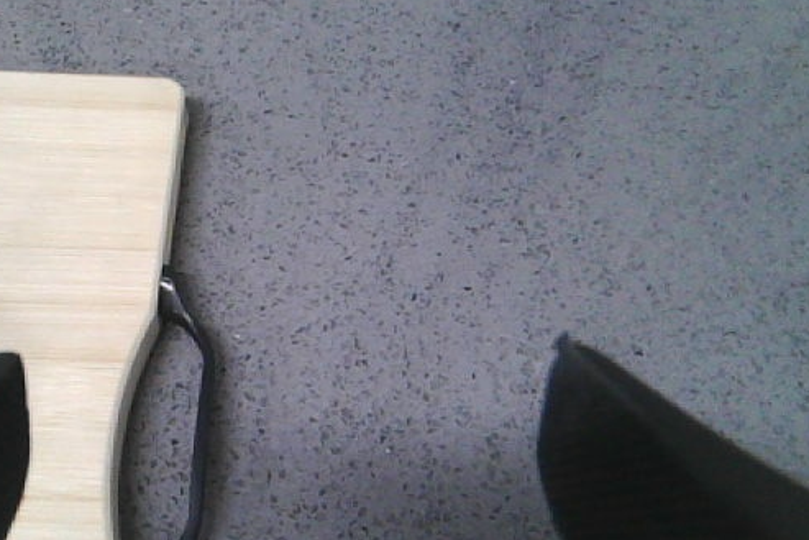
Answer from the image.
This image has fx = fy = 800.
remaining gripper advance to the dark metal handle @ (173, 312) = 14 centimetres
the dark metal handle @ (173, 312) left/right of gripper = Left
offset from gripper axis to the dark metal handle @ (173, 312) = 4 centimetres to the left; 6 centimetres down
